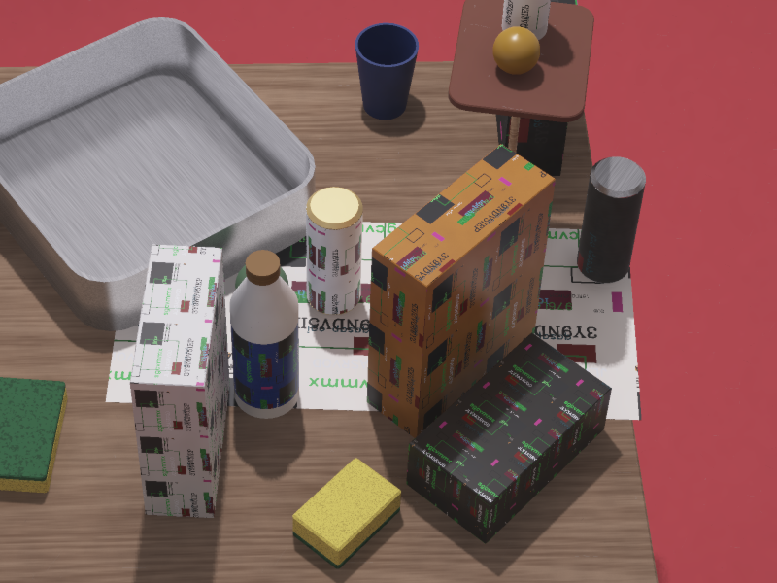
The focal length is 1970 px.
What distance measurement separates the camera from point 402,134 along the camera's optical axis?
2.083 meters

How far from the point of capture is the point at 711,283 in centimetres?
312.1

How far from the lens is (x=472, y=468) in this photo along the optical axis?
1.733 meters

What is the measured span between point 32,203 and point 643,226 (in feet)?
4.662

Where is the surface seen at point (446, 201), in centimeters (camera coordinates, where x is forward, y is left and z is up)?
(172.2, -5.0, 7.8)

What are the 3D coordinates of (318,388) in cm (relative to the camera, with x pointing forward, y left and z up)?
(186.6, 6.7, -9.1)

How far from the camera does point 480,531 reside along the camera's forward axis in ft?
5.751

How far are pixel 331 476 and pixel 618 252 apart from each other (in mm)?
364

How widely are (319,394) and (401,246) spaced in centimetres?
23.4

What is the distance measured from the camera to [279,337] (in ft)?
5.754

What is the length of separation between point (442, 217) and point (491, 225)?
0.044 metres

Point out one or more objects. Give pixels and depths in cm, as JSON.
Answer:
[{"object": "bottle", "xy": [264, 339], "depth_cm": 175.0}, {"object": "box", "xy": [507, 436], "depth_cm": 175.6}]

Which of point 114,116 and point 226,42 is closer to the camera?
point 114,116

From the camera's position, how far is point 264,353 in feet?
5.791

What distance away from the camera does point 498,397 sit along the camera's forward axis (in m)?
1.783

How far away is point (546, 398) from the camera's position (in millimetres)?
1784

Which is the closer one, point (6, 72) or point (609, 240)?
point (609, 240)

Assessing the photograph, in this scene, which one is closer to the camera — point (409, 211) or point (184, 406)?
point (184, 406)
